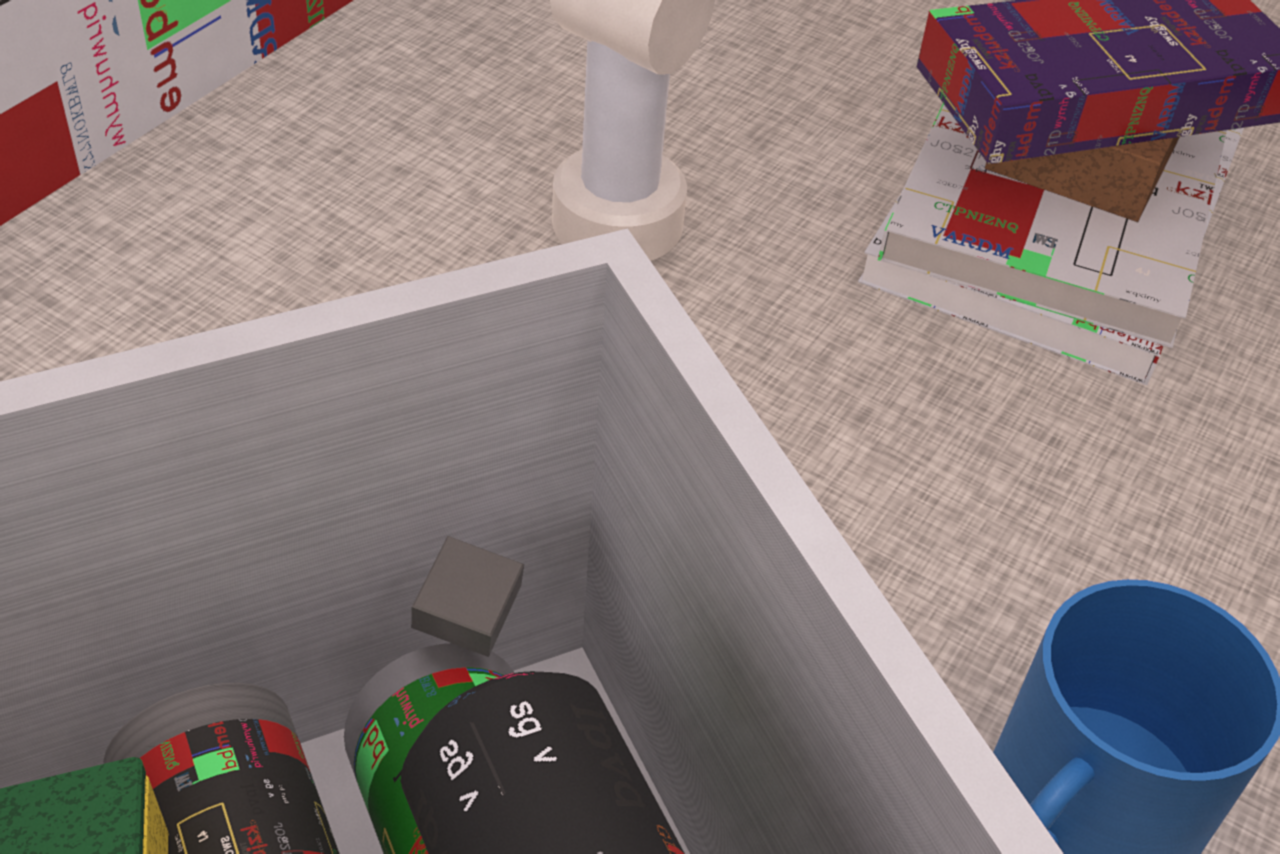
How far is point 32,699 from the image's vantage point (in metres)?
0.532

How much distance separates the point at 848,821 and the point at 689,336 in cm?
15.5

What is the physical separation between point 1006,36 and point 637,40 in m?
0.207

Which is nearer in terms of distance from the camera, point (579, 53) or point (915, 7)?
point (579, 53)

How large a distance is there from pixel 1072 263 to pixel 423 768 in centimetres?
51.6

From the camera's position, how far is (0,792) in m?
0.443

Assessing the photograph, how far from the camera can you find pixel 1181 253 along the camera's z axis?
2.666 ft

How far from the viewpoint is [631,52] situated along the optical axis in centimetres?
74.6

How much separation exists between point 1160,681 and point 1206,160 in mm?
370

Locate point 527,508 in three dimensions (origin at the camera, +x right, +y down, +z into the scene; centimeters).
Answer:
(-4.2, 3.1, 57.8)

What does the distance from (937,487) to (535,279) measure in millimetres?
314

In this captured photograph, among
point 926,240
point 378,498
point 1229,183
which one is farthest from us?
point 1229,183

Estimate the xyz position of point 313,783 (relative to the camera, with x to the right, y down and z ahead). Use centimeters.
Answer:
(-10.7, 11.7, 50.2)

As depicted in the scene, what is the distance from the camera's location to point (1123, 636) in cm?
61.9

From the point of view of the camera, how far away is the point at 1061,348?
2.677ft

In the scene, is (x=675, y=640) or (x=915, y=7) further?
(x=915, y=7)

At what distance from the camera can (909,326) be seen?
2.704ft

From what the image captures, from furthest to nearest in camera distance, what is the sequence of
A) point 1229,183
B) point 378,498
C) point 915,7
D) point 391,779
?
point 915,7
point 1229,183
point 378,498
point 391,779

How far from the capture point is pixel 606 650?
629 millimetres

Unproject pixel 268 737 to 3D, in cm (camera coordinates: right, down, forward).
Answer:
(-12.0, 10.0, 49.4)

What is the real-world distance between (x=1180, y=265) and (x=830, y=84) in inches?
10.73

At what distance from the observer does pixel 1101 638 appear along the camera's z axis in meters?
0.620
